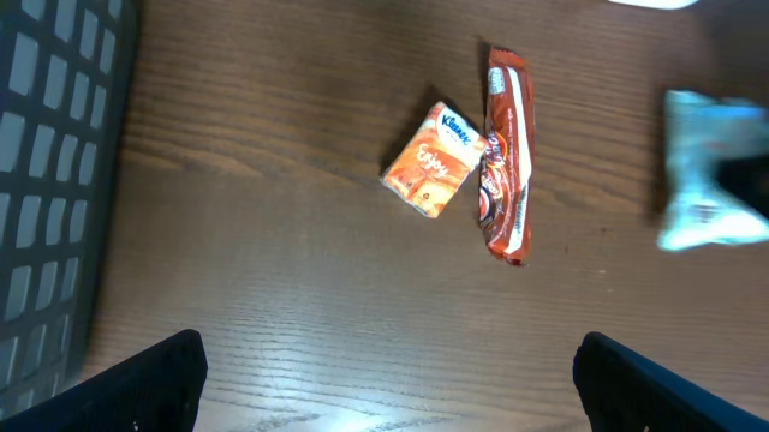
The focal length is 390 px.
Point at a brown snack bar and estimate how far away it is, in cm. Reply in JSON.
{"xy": [508, 157], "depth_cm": 30.4}
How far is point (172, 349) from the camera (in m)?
0.088
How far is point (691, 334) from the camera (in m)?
0.343
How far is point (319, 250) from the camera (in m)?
0.306
